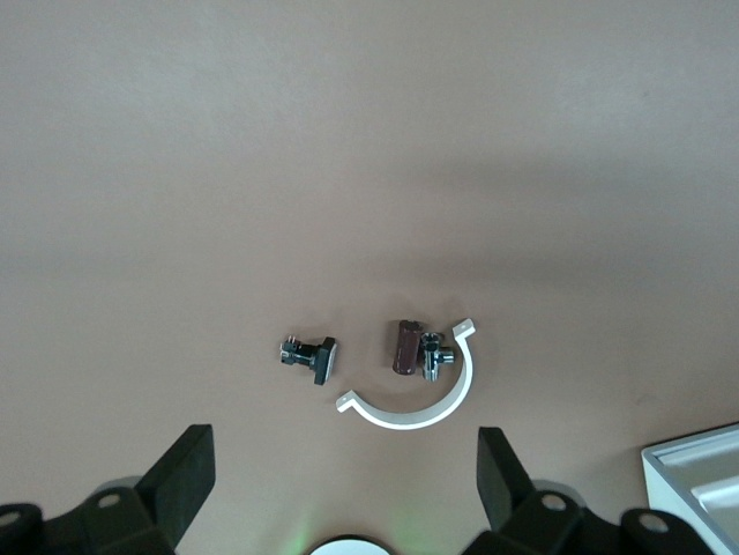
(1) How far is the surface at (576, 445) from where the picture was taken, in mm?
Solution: I'd say 617 mm.
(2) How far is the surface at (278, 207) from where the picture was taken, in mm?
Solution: I'd say 496 mm.
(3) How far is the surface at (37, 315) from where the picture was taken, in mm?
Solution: I'd say 529 mm.
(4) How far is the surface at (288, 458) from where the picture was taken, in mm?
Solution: I'd say 608 mm.
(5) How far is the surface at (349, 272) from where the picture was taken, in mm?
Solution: I'd say 523 mm.
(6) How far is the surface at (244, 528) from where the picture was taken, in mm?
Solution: I'd say 647 mm.
